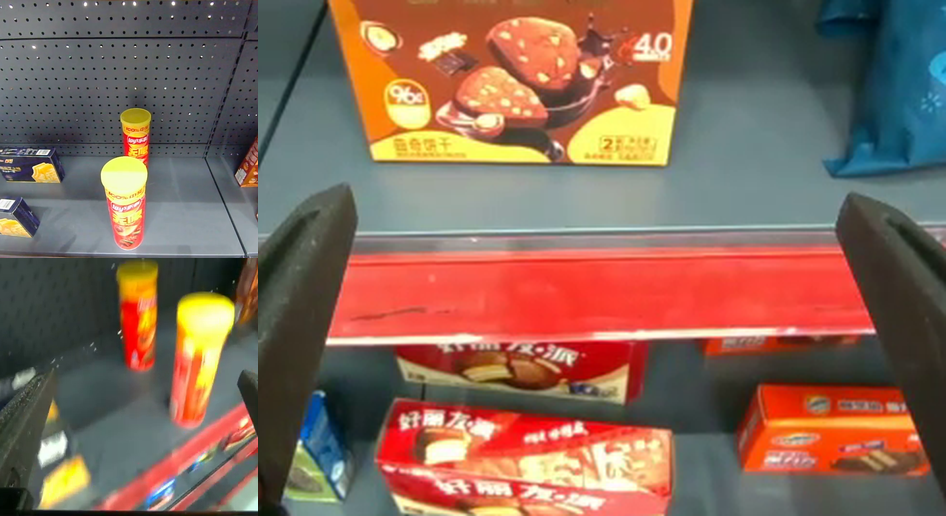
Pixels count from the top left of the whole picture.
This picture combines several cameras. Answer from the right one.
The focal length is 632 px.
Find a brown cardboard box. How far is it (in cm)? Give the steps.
Pixel: (511, 16)
Opposite edges: (334, 22), (689, 22)
Span in the image = 689 - 334 = 355 px
Actual span ≈ 13.2 cm
Depth = focal length × actual span / span in the image = 632 × 13.2 / 355 = 23.5 cm
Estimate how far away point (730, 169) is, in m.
0.287
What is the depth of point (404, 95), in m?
0.260
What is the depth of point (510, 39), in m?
0.239
